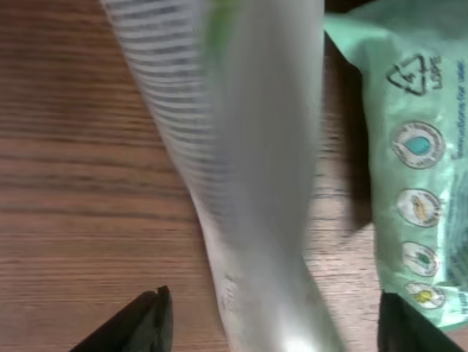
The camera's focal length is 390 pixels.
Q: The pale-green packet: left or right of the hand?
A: right
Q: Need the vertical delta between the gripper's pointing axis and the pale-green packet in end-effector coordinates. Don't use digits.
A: up by sixty-one millimetres
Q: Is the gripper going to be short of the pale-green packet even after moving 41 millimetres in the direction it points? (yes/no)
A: no
